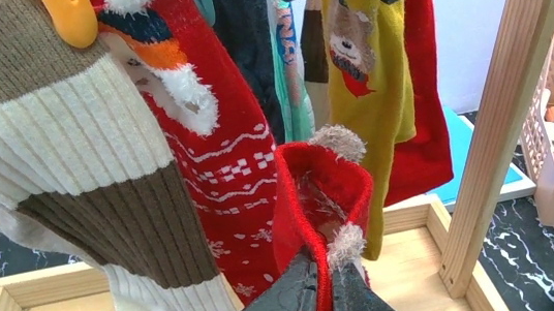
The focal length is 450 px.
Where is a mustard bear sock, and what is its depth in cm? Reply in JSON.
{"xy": [368, 71], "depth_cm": 25.3}
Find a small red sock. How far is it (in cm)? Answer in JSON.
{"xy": [326, 185], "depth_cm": 15.5}
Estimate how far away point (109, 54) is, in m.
0.15
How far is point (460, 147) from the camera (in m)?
0.74
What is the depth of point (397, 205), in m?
0.60
